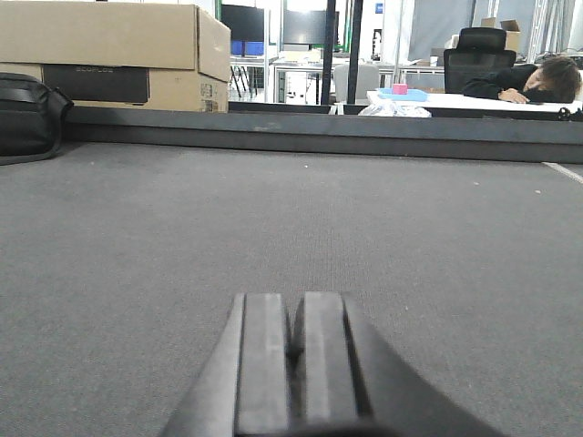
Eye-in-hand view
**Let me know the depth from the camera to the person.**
Roughly 228.3 cm.

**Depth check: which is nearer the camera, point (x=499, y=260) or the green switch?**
Not in view.

